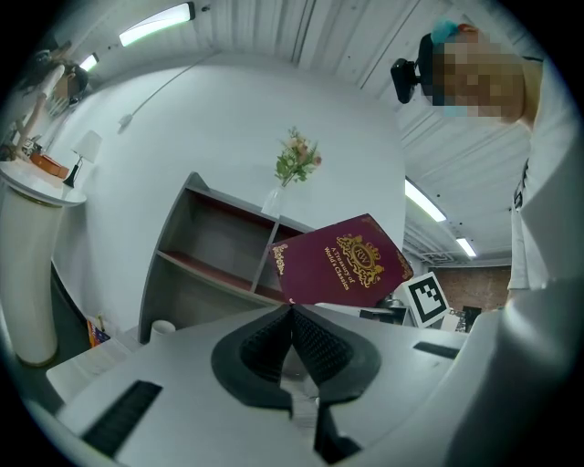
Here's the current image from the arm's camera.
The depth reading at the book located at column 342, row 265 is 20.9 cm.
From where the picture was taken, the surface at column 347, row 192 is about 62.9 cm away.
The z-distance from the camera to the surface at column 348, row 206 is 61.6 cm.
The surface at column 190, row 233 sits 46.4 cm from the camera.
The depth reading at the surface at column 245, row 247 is 50.2 cm.
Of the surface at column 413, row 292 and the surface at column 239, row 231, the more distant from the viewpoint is the surface at column 239, row 231.
